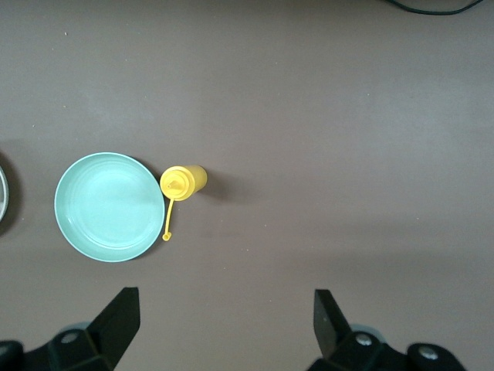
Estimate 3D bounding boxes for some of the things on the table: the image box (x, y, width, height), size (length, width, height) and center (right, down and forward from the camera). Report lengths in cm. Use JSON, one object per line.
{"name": "yellow squeeze bottle", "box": [160, 165, 47, 76], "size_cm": [9.7, 4.4, 15.4], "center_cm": [-8.9, 1.6, 47.3]}

